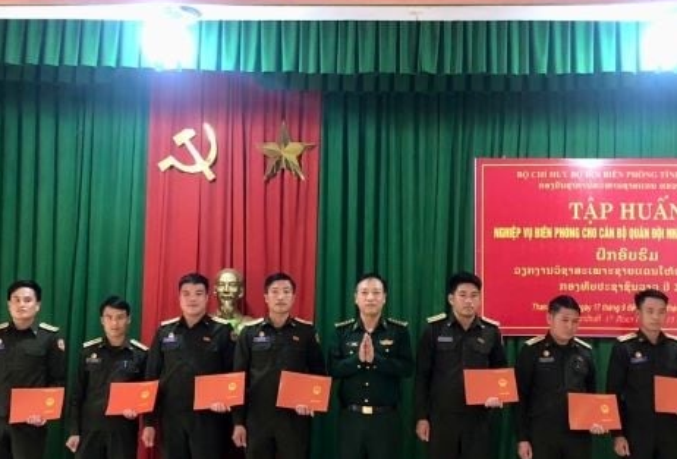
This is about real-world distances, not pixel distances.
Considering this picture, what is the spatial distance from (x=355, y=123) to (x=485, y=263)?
138 cm

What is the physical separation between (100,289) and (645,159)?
396 cm

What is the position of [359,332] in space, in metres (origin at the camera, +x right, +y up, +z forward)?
(0.12, -0.56, 4.19)

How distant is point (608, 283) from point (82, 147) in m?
3.86

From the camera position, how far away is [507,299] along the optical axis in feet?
17.4

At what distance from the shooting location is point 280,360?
4167 mm

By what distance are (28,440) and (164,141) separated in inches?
90.1

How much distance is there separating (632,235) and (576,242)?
389 millimetres

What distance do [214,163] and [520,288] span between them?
7.59ft

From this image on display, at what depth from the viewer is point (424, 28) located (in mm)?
5104

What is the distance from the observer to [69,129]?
19.2ft

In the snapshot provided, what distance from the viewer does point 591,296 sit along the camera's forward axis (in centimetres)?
524

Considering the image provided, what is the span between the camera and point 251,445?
13.6 feet

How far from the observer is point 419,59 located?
16.7 ft

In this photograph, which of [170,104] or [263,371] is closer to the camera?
[263,371]

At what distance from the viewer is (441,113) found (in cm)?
566

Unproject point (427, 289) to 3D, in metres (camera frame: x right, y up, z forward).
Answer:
(0.62, -0.42, 5.39)

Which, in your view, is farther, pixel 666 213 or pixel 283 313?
pixel 666 213

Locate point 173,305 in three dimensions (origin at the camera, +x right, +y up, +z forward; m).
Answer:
(-1.12, -0.53, 5.39)

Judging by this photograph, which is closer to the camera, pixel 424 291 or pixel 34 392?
pixel 34 392

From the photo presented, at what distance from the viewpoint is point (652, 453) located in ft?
13.1
